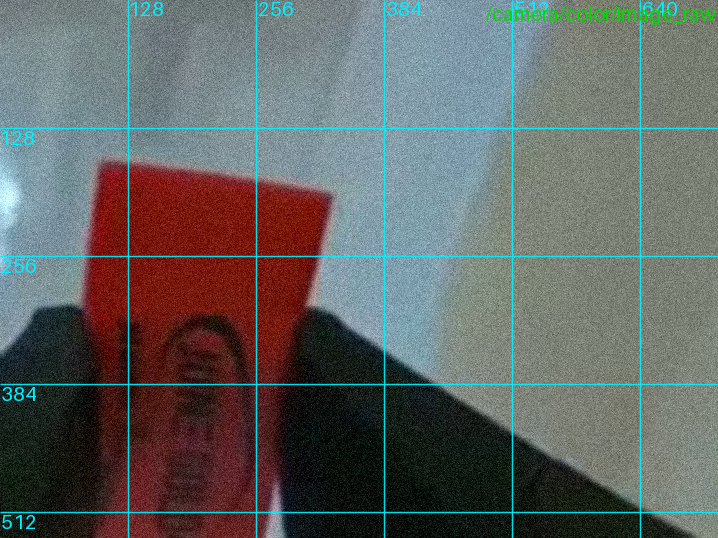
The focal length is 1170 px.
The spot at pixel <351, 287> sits 18.6 centimeters from the camera.
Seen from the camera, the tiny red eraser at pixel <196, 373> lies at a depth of 10.2 centimeters.
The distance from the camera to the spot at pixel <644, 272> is 19.3 centimeters.
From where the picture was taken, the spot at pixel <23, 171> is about 16.9 centimeters away.
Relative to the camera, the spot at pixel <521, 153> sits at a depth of 17.9 centimeters.
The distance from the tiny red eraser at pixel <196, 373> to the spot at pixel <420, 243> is 8.6 centimeters.
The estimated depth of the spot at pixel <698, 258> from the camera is 19.3 centimeters.
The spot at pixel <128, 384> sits 10.1 centimeters from the camera.
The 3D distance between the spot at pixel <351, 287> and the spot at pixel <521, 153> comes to 3.2 centimeters.
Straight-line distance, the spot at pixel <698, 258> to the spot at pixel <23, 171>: 10.3 centimeters.
